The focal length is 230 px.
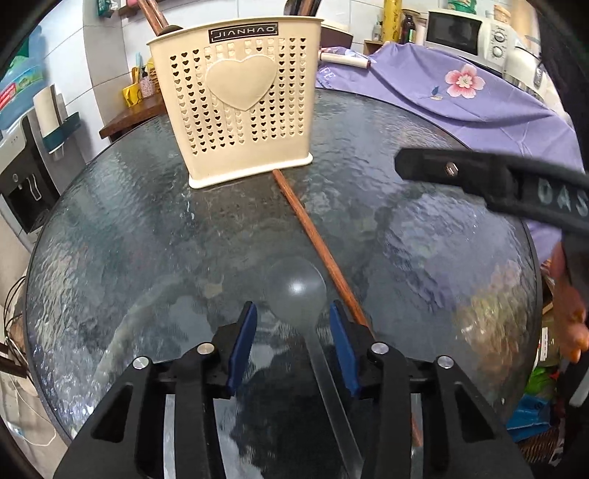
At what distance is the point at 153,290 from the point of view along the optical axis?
139mm

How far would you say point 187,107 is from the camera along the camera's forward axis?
143 mm

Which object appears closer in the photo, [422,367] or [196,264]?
[422,367]

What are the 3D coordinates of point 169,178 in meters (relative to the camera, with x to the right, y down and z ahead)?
(-0.146, -0.081, 0.227)

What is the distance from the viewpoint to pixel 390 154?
255 mm

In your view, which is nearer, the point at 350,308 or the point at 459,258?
the point at 350,308

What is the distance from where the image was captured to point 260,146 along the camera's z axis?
198mm

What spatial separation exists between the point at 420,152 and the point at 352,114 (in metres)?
0.33

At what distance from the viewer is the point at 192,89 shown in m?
0.13

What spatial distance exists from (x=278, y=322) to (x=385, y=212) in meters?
0.13

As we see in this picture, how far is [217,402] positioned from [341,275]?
0.350ft

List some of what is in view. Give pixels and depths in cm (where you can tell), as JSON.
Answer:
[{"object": "clear spoon", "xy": [296, 291]}, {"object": "single brown chopstick", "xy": [313, 239], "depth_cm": 16.2}, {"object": "round glass table", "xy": [110, 228]}, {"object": "cream holder", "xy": [239, 103], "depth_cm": 15.6}]

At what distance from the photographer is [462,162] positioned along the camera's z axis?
0.07m

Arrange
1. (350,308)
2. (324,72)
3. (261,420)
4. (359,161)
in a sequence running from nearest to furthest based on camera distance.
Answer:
1. (261,420)
2. (350,308)
3. (359,161)
4. (324,72)

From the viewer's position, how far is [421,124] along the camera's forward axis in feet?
1.18

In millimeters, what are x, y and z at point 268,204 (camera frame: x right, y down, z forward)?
(-22, -37, 191)

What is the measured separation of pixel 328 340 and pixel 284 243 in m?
0.08

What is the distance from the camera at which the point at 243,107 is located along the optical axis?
0.16 m
